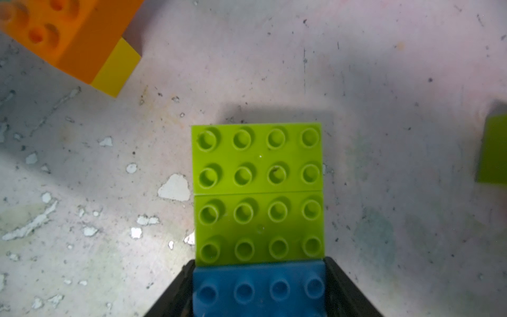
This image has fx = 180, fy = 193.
Question: Say whether the arm needs to shift left or right to align with the orange brick located at (71, 31).
Answer: left

Question: how far till the fingertips are even with the orange brick located at (71, 31)
Report lengths in centimeters.
Answer: 2.4

Question: left or right of the gripper, the blue brick located at (219, 301)?
Answer: left

Question: How far do the fingertips need to slide left or right to match up with the green brick located at (245, 222)? Report lengths in centimeters.
Answer: left: 0.5

Question: How far is the green brick located at (245, 222) from where the picture was taken? Report lengths in centimeters.
Answer: 7.5

